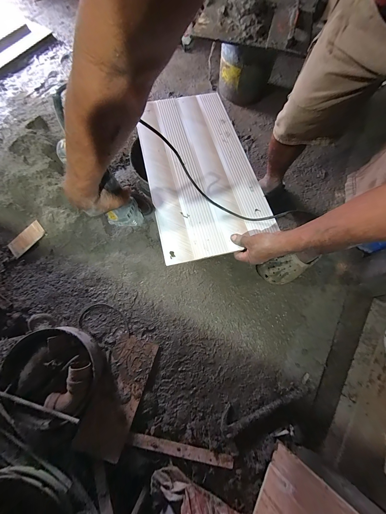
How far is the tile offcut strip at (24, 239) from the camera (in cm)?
89.5
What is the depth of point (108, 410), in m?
0.720
